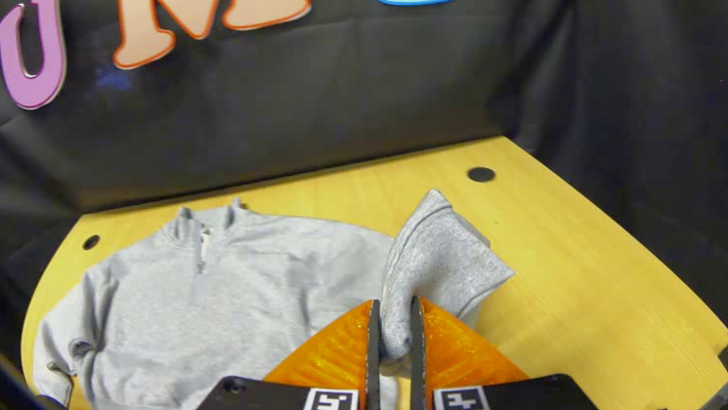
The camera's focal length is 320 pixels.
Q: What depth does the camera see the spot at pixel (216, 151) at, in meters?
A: 0.352 m
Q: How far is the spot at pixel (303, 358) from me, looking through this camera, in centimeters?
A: 9.4 cm
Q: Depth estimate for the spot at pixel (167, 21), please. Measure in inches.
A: 8.7 in
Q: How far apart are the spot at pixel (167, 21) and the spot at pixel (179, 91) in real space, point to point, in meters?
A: 0.094 m
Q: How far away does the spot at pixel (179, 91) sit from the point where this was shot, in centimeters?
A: 28.8 cm
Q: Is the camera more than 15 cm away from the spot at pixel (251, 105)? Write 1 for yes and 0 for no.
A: 1
